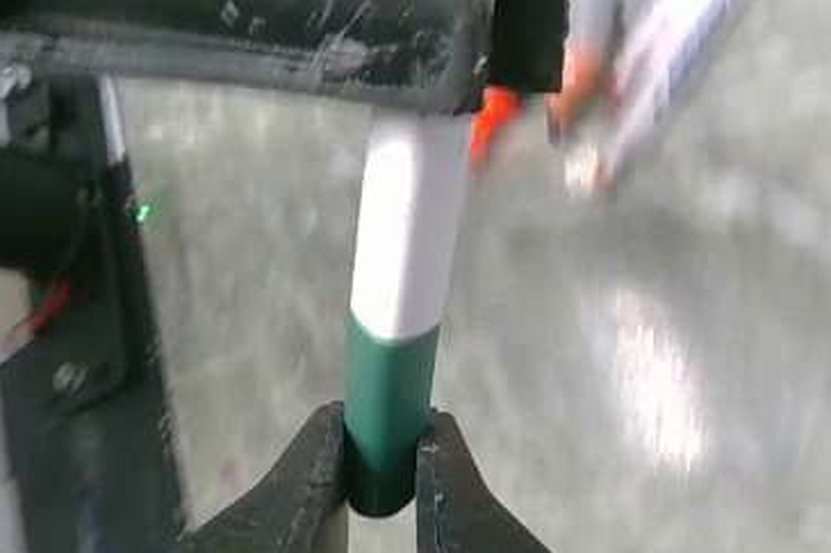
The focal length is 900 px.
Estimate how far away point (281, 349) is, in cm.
37.9
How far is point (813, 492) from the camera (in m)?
0.258
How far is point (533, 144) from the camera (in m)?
0.323
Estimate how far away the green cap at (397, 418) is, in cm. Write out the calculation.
True size ≈ 1.2 cm
Endpoints: (344, 417), (428, 419)
Apparent size = √((428 - 344)² + (419 - 417)²) = 84 px
Distance = focal length · true size / apparent size = 900 · 1.2 / 84 = 12.9 cm
